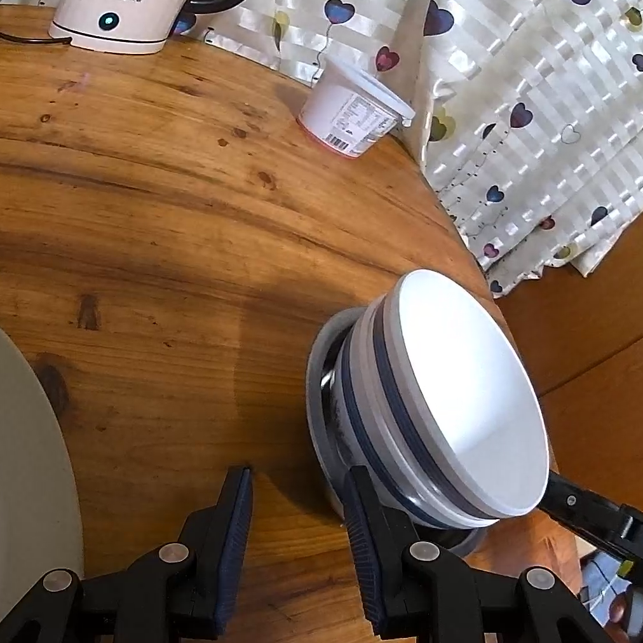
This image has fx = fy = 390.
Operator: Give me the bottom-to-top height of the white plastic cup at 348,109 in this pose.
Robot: Roughly 8.6 cm.
